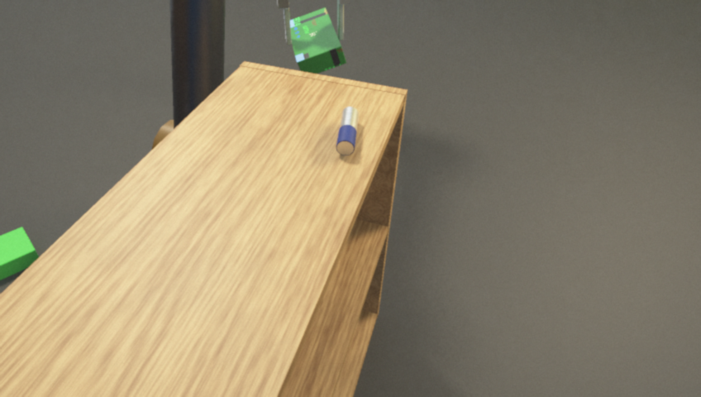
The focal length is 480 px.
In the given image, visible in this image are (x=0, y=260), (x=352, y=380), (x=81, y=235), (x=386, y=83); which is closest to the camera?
(x=81, y=235)

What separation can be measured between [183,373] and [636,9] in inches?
76.46

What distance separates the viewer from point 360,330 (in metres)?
0.65

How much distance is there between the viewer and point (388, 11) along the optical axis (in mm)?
1572

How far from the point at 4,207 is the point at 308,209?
74.5cm

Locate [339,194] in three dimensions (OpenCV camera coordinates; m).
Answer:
(-0.008, -0.003, 0.338)

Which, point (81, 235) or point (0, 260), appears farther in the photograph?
point (0, 260)

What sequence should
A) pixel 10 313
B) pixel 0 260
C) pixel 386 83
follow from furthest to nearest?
pixel 386 83
pixel 0 260
pixel 10 313

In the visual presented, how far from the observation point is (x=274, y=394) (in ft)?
0.75

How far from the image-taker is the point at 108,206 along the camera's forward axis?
1.049 feet

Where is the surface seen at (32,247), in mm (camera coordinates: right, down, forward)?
(-473, 73, 718)

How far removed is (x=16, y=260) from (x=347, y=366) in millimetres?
508

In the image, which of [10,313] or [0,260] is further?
[0,260]

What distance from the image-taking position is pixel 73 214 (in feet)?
2.66

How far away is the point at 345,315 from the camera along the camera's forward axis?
0.47 m

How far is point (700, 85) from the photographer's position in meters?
1.26

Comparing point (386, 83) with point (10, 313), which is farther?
point (386, 83)

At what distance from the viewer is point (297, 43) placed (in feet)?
3.20

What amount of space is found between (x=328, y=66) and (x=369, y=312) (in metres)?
0.51

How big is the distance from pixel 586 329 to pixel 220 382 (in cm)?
60.4

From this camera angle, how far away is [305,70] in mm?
944

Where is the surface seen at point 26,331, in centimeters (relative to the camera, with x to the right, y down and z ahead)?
(-16.7, 6.8, 24.8)

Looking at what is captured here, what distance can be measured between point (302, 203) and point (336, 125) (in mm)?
101
